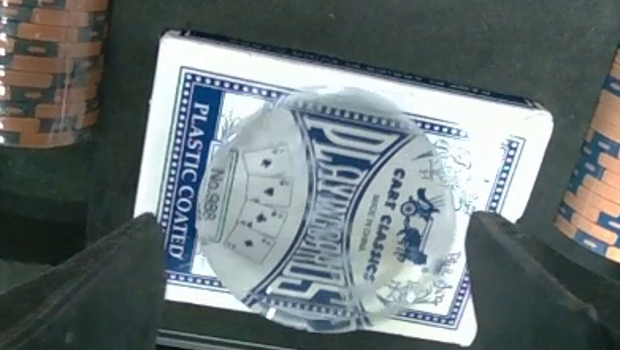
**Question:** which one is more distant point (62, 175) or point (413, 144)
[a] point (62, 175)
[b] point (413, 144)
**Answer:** [a] point (62, 175)

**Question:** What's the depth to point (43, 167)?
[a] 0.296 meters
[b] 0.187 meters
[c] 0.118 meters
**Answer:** [b] 0.187 meters

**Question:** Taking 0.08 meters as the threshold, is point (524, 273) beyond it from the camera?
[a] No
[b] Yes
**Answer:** [b] Yes

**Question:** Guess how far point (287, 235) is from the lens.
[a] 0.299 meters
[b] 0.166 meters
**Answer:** [b] 0.166 meters

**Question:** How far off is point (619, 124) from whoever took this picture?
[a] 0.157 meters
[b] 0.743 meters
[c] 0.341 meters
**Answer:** [a] 0.157 meters

